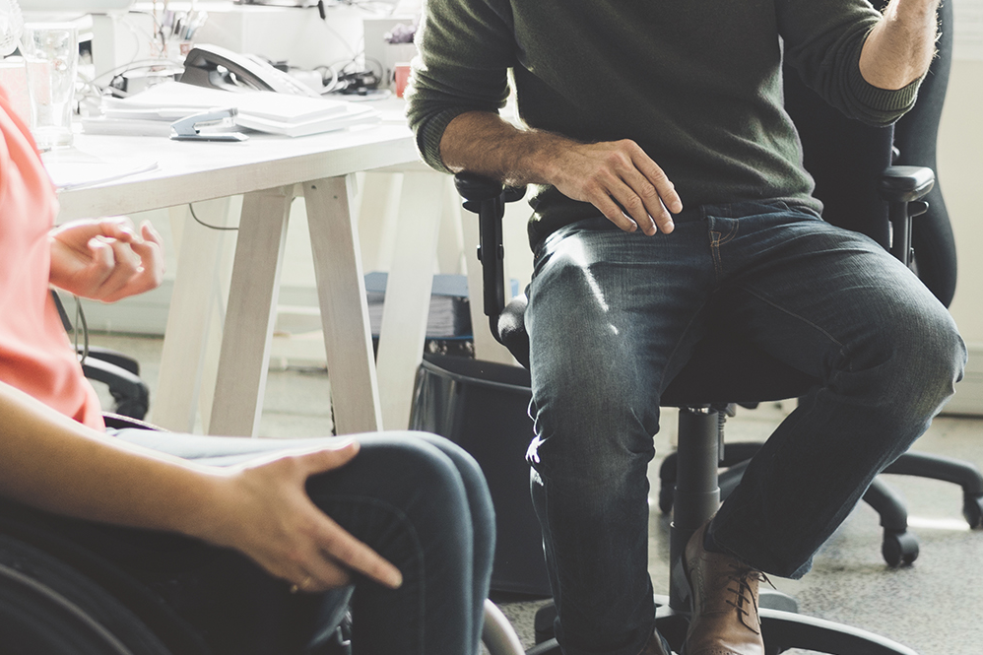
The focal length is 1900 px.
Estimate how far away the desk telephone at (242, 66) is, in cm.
293.2
